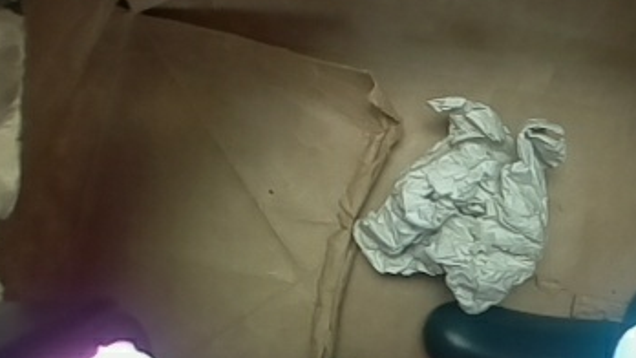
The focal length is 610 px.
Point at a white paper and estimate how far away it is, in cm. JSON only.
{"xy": [465, 214], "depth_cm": 16.7}
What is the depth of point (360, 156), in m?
0.191
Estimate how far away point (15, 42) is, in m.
0.083
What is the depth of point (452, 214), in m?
0.165
